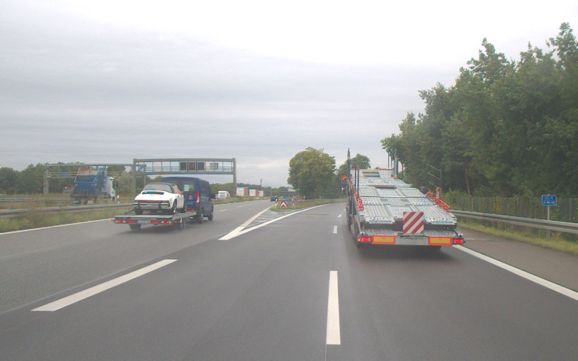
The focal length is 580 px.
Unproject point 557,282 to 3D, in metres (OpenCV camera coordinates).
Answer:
(4.99, 1.81, 10.52)

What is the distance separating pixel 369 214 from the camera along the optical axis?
13381mm

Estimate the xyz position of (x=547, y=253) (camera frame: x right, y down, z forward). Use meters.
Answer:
(7.34, 1.98, 16.12)

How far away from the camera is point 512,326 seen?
6882 mm

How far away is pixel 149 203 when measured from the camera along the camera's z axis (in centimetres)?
2209

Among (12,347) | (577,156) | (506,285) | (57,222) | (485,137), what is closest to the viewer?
(12,347)

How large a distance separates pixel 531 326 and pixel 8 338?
5950mm

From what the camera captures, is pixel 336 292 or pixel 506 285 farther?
pixel 506 285

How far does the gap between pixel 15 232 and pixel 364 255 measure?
14.6 m

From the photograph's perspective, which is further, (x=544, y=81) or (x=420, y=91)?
(x=420, y=91)

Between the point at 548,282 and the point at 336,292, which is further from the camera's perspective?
the point at 548,282

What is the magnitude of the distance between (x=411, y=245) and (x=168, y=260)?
5.65 metres

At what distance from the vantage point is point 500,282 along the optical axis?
10.5 m

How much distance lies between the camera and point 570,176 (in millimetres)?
27515

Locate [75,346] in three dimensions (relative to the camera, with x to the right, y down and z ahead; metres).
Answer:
(-2.16, 1.61, 5.97)

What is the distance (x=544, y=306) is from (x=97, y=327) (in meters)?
6.05

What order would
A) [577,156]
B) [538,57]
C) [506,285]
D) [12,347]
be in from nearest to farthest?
1. [12,347]
2. [506,285]
3. [577,156]
4. [538,57]

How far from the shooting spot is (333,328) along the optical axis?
6.67m

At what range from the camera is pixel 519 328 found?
6.73 metres

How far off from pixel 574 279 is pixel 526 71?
843 inches

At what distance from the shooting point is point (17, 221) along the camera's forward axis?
23514 millimetres

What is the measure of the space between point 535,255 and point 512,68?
60.5 feet

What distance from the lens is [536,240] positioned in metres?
19.9
